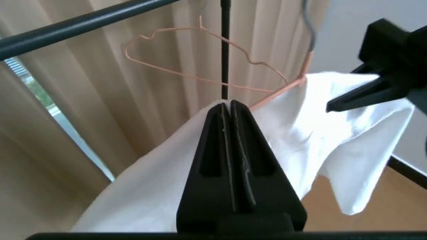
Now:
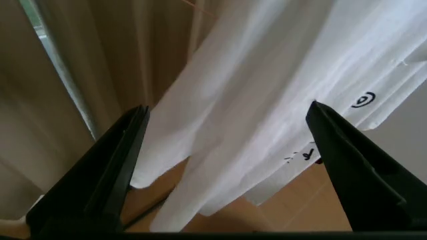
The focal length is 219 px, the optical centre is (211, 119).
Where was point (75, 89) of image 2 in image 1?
[94, 153]
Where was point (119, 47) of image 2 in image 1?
[124, 112]
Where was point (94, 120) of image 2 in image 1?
[116, 175]
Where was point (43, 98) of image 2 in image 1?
[70, 165]
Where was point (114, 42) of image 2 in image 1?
[119, 109]
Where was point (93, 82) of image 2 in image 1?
[107, 144]
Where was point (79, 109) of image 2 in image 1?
[101, 168]
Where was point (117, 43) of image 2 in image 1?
[121, 109]
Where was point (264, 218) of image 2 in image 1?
out of view
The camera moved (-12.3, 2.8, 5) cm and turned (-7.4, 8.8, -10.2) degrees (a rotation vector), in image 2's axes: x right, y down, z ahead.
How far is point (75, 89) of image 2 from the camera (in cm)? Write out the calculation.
In image 1: (94, 153)
Lens distortion: small
Corrected for the turn = (94, 153) rotated by (7.4, -8.8, 10.2) degrees = (45, 100)
Parallax in x = 45 - 75 = -30 px
Pixels from centre = 45 - 211 = -166 px
Depth = (focal length * move right - pixels from centre * move ahead) / parallax = (219 * (-12.3) - (-166) * 5) / (-30) = (-2693.7 - (-830)) / (-30) = -1863.7 / (-30) = 62.1 cm
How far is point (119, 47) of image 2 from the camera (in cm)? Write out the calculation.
In image 1: (124, 112)
Lens distortion: small
Corrected for the turn = (124, 112) rotated by (7.4, -8.8, 10.2) degrees = (86, 62)
Parallax in x = 86 - 119 = -33 px
Pixels from centre = 86 - 211 = -125 px
Depth = (focal length * move right - pixels from centre * move ahead) / parallax = (219 * (-12.3) - (-125) * 5) / (-33) = (-2693.7 - (-625)) / (-33) = -2068.7 / (-33) = 62.7 cm
